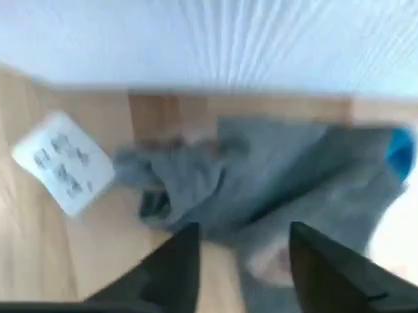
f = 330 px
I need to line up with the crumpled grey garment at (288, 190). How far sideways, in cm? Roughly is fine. Roughly 3cm to the right for the crumpled grey garment at (288, 190).
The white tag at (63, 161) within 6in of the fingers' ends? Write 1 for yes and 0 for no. 1
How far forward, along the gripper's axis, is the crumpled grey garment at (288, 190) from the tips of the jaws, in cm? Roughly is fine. That'd be 7cm.
